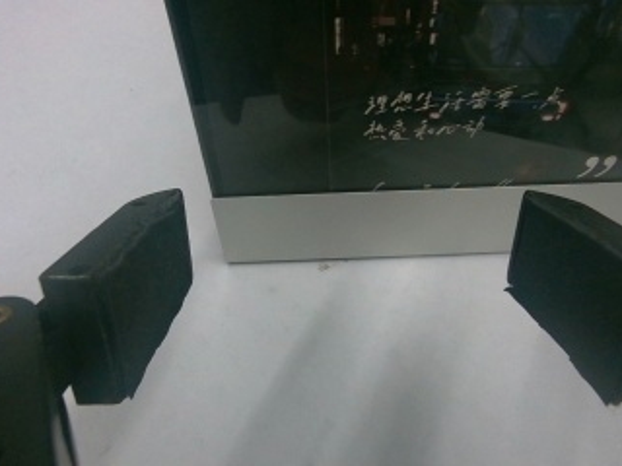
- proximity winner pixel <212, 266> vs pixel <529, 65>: pixel <529, 65>
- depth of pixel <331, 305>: 142 millimeters
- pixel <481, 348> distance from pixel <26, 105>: 237 millimeters
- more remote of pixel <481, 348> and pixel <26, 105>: pixel <26, 105>
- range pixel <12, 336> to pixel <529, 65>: 124 millimeters
